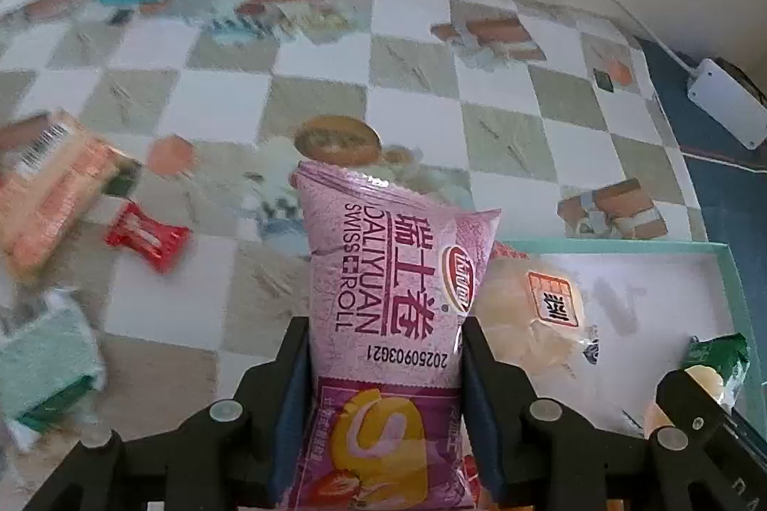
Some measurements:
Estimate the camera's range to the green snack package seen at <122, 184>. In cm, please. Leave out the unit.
22.4

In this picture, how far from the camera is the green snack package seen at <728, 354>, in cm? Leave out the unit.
19.0

